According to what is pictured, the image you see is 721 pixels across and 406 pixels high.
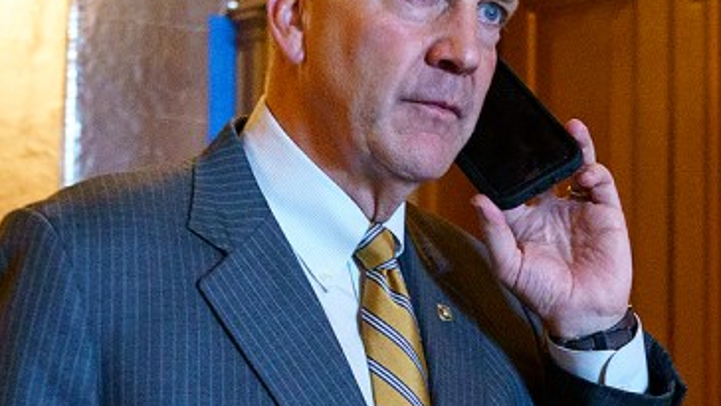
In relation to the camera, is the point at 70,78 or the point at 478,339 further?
the point at 70,78

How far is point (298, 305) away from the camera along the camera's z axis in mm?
1673

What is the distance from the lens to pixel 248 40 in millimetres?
4042

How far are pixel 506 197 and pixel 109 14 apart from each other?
2.12 m

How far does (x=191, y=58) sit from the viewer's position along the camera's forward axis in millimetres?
3991

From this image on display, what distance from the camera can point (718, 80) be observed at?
3.18 m

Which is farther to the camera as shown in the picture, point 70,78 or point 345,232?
point 70,78

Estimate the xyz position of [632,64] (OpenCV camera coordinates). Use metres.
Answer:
(0.56, -0.28, 3.35)

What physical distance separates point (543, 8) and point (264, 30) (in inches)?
29.7

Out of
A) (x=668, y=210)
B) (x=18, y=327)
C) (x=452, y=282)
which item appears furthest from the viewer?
(x=668, y=210)

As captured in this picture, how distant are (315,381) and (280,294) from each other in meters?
0.10

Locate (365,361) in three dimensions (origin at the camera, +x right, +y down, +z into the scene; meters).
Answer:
(0.01, 0.17, 1.73)

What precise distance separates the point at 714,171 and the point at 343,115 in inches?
61.7

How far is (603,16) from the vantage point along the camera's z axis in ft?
11.2

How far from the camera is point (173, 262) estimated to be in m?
1.65

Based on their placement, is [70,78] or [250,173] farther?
[70,78]

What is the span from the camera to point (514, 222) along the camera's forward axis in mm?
1885

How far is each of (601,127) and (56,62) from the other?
1283 mm

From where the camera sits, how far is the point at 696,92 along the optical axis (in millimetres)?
3219

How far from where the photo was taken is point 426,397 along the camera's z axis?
173cm

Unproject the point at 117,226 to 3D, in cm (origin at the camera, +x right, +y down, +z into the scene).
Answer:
(-25, 2, 165)

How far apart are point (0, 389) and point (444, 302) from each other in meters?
0.54

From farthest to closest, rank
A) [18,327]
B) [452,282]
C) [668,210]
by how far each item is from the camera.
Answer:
[668,210] > [452,282] > [18,327]
